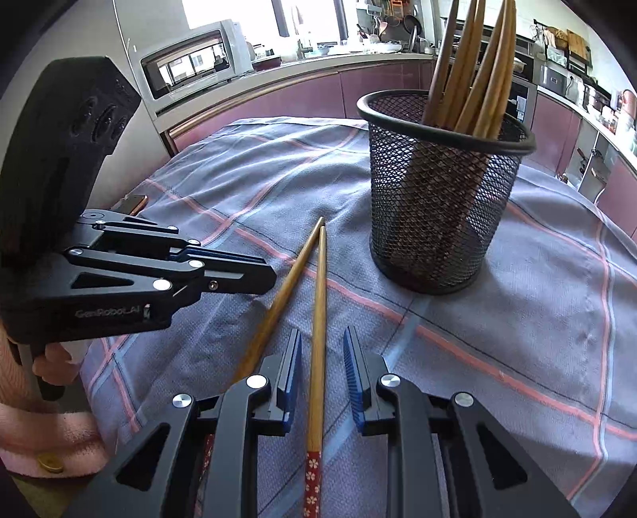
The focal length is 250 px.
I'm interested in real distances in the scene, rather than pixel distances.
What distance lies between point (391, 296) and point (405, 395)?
0.245 ft

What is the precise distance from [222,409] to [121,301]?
0.165 feet

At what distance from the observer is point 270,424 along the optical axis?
0.215 ft

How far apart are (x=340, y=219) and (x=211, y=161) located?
9.47 inches

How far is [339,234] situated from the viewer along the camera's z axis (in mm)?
174

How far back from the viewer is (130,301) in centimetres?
6.7

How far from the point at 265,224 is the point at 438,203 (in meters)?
0.140

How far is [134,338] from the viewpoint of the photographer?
147 mm

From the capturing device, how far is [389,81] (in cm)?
104.8

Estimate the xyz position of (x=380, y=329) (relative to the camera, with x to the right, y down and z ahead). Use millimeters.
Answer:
(33, 29, 128)

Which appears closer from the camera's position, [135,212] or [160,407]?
[160,407]

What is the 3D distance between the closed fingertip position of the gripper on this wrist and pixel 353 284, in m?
0.041

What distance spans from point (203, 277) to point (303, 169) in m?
0.169

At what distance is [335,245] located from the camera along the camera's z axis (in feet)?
0.554

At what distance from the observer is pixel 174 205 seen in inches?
9.52

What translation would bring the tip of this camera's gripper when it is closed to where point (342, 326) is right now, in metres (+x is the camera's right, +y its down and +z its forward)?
(0.012, -0.009, 0.004)

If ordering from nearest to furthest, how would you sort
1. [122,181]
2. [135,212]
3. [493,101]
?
[493,101]
[135,212]
[122,181]

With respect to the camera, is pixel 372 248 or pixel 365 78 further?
pixel 365 78

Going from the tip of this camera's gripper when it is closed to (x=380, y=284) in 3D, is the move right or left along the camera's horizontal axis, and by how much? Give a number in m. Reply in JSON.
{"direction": "right", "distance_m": 0.035}

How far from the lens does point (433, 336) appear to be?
0.392 ft

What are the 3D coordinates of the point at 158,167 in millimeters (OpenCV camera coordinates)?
(-348, -232, 404)

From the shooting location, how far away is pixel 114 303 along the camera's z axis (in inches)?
2.42

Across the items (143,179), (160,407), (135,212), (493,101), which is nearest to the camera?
(493,101)

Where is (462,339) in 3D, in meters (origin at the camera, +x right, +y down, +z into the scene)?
(0.078, 0.035, 0.115)

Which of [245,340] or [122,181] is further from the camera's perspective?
[122,181]

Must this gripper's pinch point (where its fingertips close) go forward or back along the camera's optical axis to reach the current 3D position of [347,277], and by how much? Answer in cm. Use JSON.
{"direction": "forward", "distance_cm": 2.3}

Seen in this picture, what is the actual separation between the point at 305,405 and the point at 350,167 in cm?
20.8
